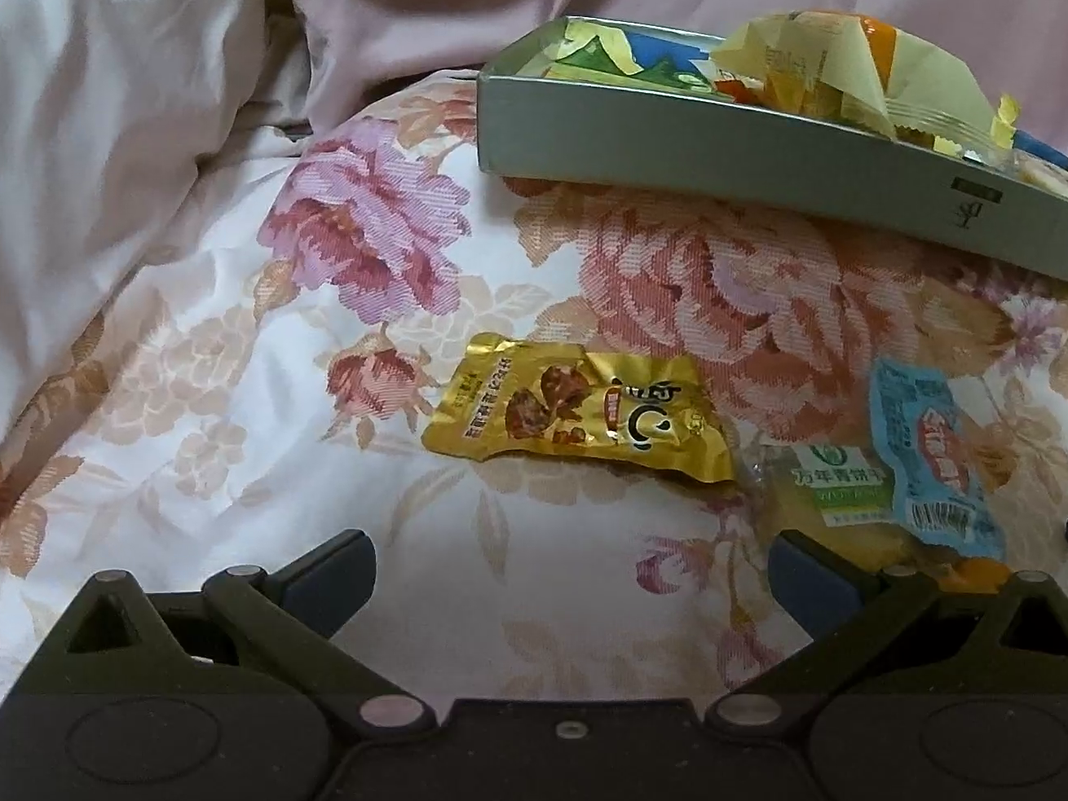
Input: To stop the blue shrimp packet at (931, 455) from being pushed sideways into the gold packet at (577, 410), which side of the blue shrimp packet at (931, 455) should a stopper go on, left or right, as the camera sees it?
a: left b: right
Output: a
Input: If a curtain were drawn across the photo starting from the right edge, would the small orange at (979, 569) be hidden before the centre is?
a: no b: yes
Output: b
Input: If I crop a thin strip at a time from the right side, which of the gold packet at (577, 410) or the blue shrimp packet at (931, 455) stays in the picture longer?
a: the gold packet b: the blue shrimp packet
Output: a
